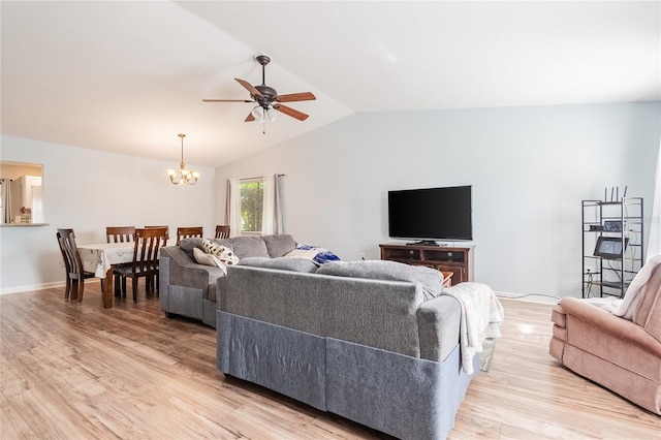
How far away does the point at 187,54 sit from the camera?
336cm

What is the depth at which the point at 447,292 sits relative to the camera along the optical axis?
1704 mm

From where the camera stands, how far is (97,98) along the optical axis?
3936mm

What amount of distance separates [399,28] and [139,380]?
3.41m

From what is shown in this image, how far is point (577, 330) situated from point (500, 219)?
241cm

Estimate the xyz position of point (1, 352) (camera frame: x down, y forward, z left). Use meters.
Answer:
(1.09, 2.62, 2.71)

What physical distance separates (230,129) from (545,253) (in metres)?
5.06

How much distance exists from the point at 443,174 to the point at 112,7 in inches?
167

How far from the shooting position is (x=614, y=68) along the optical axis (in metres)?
2.99

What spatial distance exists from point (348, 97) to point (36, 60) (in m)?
3.51

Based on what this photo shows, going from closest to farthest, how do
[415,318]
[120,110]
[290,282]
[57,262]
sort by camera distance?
[415,318] → [290,282] → [120,110] → [57,262]

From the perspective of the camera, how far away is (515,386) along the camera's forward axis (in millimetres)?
2078

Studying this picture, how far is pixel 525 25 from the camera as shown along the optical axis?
2541 millimetres

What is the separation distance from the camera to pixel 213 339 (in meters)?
2.93

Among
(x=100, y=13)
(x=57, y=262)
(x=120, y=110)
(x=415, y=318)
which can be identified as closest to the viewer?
(x=415, y=318)

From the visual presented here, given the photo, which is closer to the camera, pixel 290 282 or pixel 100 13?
pixel 290 282

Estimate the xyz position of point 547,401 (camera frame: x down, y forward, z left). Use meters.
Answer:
(1.09, 1.91, -1.30)

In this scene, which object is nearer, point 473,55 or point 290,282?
point 290,282

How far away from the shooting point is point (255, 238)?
4262 millimetres

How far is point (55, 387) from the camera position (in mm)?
2070

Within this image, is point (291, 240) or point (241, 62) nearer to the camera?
point (241, 62)

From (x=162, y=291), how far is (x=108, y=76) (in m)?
2.46

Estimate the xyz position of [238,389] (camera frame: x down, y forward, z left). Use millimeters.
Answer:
(1092, 2047, 594)
